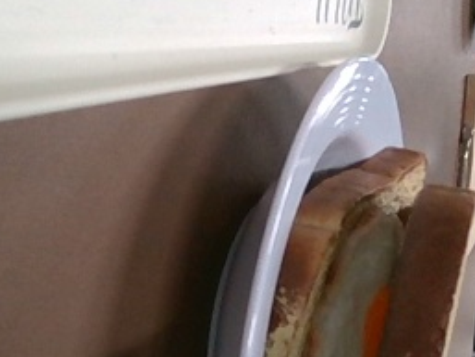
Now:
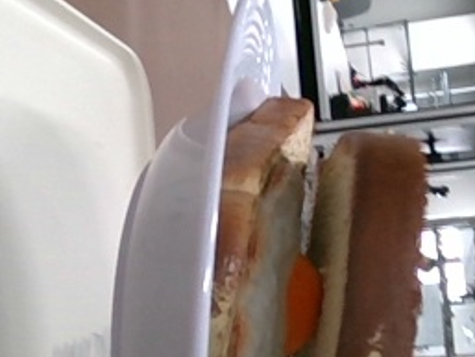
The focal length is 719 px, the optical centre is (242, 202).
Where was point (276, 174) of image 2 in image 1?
moved
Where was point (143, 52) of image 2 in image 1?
out of view
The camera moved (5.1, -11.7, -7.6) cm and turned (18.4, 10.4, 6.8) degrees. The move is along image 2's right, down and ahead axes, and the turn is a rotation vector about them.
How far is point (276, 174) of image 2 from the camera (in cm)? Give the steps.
Same point in image 1: it moved, so can't triangulate
Estimated depth ≈ 20.2 cm
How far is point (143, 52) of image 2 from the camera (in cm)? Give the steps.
Same point in image 1: out of view, so can't triangulate
Estimated depth ≈ 53.8 cm
